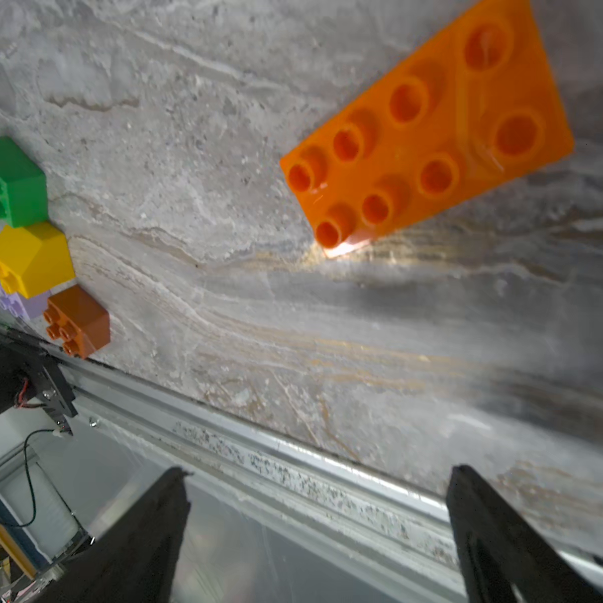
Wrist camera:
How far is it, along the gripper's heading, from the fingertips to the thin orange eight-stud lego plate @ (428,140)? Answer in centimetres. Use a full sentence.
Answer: The approach depth from the fingertips to the thin orange eight-stud lego plate @ (428,140) is about 1.9 cm.
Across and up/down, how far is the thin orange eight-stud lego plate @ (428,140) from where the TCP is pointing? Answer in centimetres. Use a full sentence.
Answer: Lining the jaws up with the thin orange eight-stud lego plate @ (428,140) requires a translation of 2.3 cm right and 8.3 cm up.
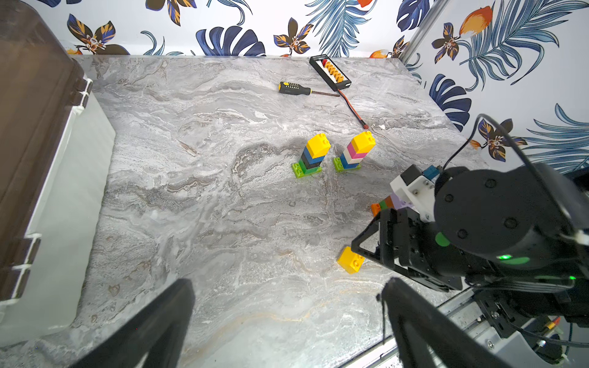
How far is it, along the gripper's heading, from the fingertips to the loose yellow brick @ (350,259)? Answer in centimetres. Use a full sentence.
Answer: The approach depth from the fingertips to the loose yellow brick @ (350,259) is about 19.6 cm.
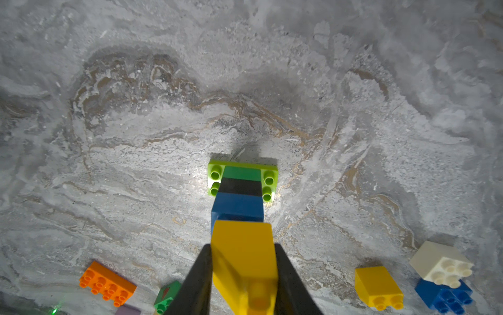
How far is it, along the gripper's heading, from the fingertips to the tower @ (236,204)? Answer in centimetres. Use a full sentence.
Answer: The approach depth from the fingertips to the tower @ (236,204) is about 2.5 cm.
